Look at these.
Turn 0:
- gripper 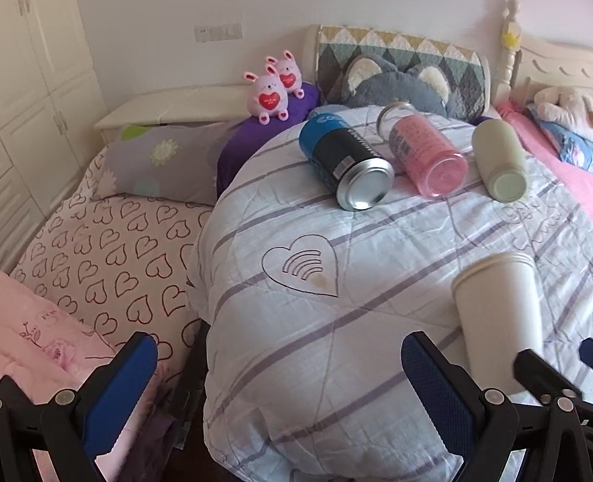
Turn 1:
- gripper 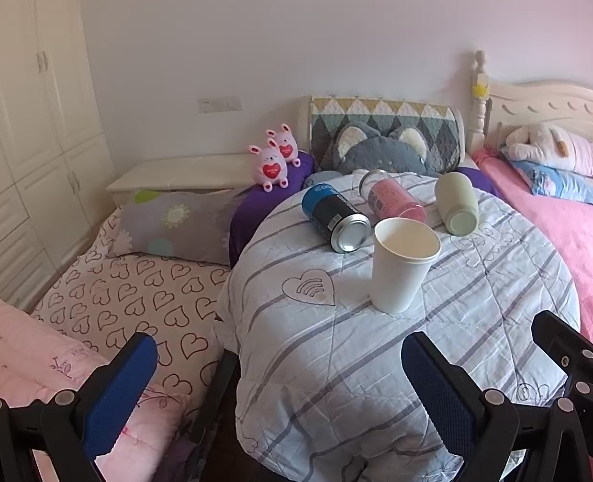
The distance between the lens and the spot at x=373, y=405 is 25 cm.
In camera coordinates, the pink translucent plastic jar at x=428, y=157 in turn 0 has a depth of 29 cm.
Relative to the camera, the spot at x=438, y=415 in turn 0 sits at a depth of 8 cm.
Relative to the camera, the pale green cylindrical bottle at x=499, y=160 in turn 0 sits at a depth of 30 cm.
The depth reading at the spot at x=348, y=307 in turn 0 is 23 cm.
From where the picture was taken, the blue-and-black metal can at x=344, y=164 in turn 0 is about 27 cm away.
